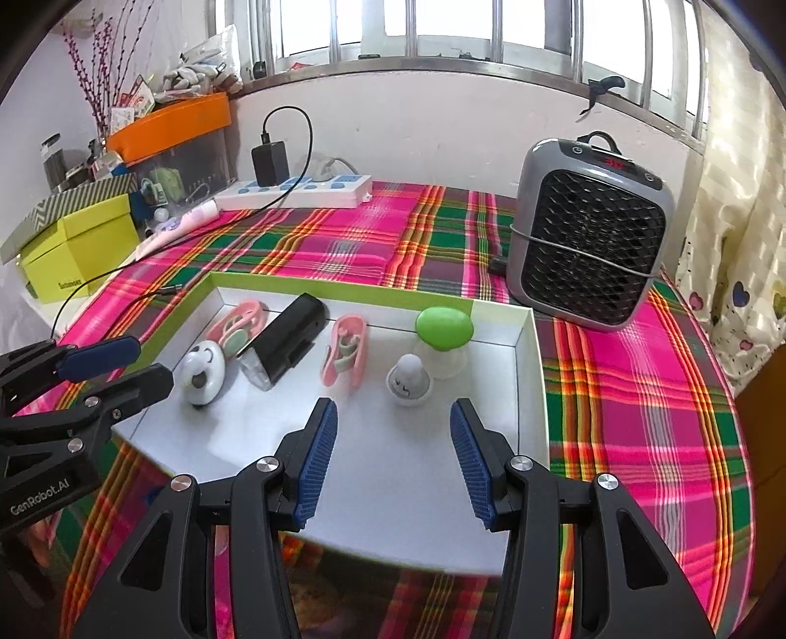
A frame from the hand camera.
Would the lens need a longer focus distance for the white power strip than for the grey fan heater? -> yes
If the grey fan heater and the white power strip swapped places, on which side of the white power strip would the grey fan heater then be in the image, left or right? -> left
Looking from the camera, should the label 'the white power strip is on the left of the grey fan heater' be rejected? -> no
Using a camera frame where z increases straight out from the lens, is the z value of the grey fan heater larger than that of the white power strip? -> no
